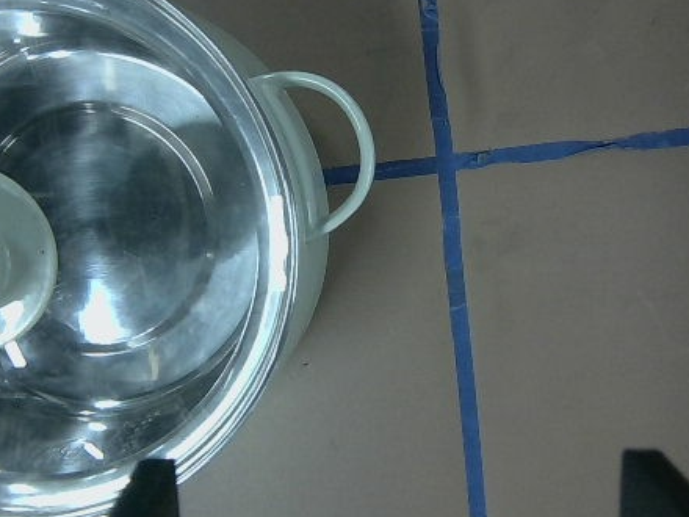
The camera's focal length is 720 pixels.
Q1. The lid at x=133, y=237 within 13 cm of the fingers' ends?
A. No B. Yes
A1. A. No

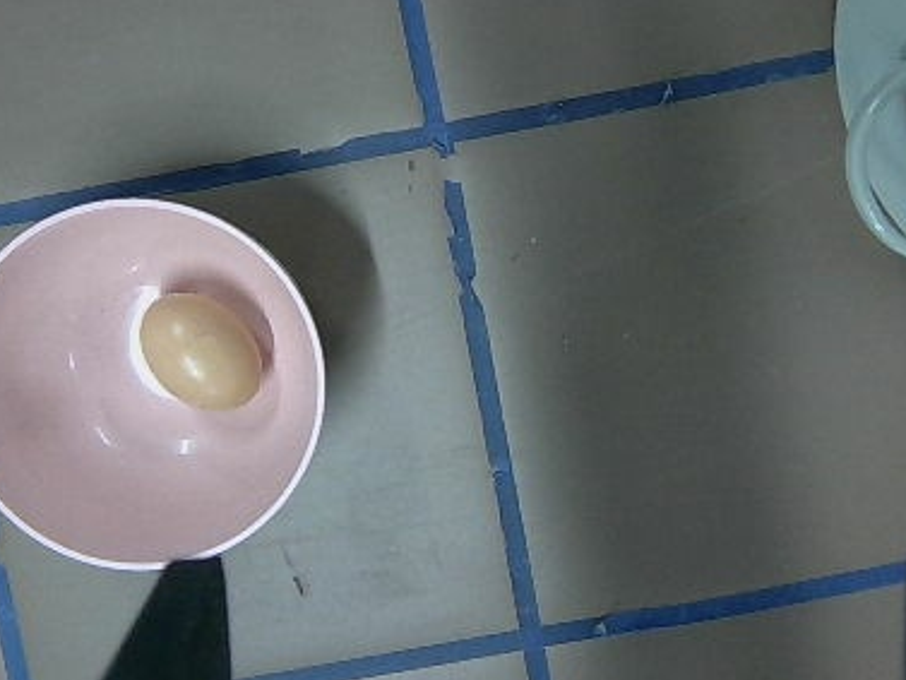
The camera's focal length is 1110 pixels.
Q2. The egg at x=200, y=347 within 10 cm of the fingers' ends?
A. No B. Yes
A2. A. No

